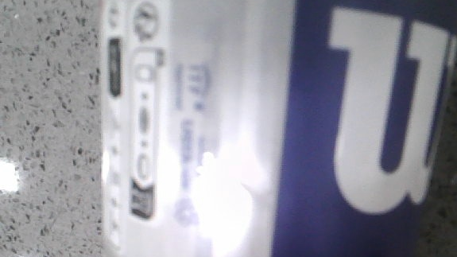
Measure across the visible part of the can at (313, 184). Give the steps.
Actual span ≈ 6.2 cm
Edges: (103, 184), (427, 184)
Apparent span = 427 − 103 = 324 px
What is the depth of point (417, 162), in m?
0.071
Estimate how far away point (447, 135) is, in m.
0.123
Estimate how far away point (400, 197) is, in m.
0.071
